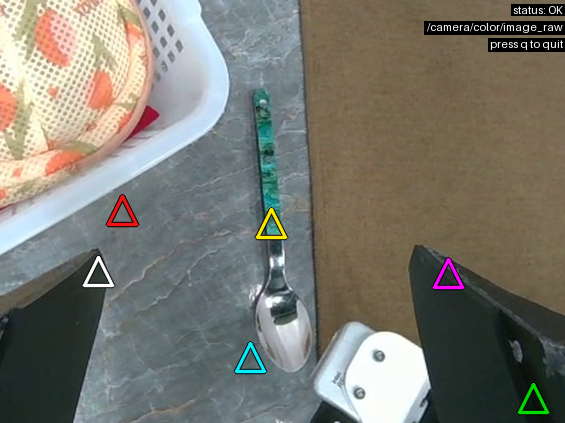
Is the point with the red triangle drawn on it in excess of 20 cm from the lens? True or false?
true
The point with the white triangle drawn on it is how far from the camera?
14.4 cm
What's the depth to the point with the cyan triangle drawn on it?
39.9 cm
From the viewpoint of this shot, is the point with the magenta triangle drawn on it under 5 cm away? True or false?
false
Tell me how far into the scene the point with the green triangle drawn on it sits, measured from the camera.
8.5 cm
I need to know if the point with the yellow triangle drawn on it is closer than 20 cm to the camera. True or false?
false
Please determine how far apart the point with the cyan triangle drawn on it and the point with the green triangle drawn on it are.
33.0 cm
